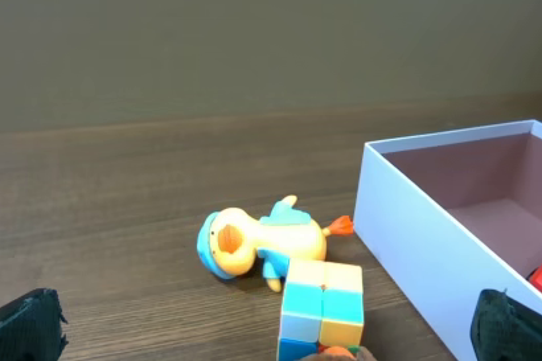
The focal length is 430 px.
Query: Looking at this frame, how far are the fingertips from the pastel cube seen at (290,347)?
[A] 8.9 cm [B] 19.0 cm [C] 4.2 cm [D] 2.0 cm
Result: [B] 19.0 cm
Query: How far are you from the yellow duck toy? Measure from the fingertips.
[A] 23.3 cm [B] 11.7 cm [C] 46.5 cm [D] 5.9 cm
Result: [A] 23.3 cm
